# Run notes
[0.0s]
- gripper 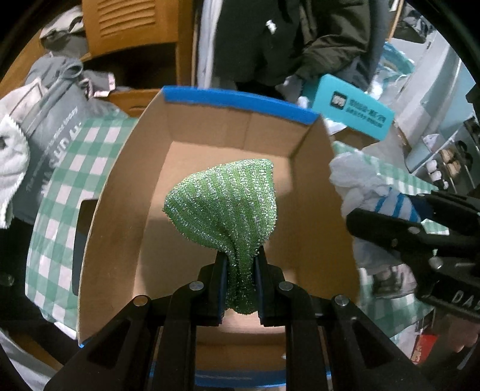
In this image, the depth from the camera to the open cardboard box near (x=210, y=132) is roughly 27.2 centimetres.
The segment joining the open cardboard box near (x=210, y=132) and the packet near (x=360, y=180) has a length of 23.1 centimetres.
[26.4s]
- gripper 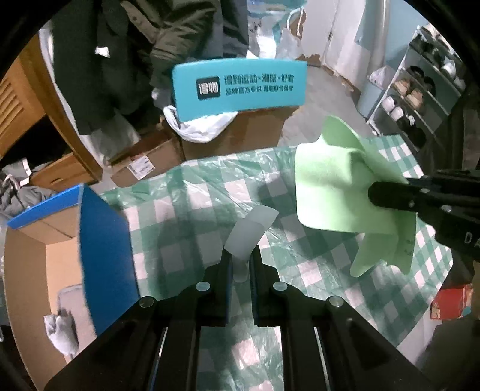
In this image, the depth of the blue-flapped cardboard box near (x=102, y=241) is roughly 14.6 centimetres.
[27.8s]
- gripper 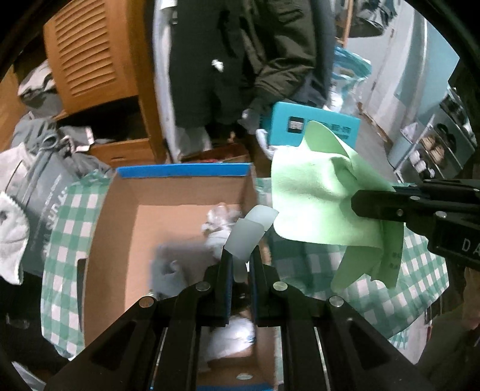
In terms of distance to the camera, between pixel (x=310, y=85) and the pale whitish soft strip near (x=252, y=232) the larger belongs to pixel (x=310, y=85).
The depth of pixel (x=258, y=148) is 66.0 centimetres.
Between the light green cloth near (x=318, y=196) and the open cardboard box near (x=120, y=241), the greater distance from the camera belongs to the open cardboard box.
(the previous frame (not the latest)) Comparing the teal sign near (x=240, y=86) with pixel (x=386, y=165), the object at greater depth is the teal sign near (x=240, y=86).
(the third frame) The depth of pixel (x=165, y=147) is 76.1 centimetres.
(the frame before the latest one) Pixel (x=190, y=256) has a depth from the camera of 20.7 centimetres.
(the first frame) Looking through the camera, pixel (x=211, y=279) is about 8.4 centimetres away.
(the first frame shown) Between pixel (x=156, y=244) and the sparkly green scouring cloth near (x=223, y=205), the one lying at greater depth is pixel (x=156, y=244).
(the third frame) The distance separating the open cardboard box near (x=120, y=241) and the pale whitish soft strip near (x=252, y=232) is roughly 25.6 centimetres.
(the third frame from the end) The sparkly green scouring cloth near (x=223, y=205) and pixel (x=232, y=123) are 18.0 centimetres apart.
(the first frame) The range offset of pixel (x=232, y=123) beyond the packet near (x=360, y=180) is 14.8 centimetres.
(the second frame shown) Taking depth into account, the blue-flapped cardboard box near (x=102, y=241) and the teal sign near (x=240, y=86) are 39.6 centimetres apart.
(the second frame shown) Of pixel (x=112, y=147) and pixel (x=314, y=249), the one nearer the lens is pixel (x=314, y=249).
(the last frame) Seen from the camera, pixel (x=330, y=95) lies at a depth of 48.1 centimetres.
